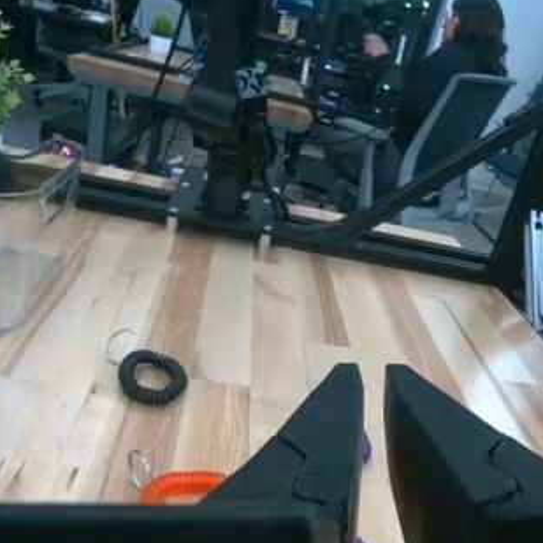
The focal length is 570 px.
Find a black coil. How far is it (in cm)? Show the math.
Position in the image: (150, 396)
Edge pixels: (118, 370), (184, 387)
Apparent size = sqrt((184 - 118)^2 + (387 - 370)^2) = 68 px
Physical size ≈ 4.5 cm
Depth = focal length * physical size / apparent size = 570 * 4.5 / 68 = 37.7 cm
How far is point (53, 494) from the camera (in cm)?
28.6
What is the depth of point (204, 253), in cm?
60.5
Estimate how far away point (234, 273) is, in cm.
58.1
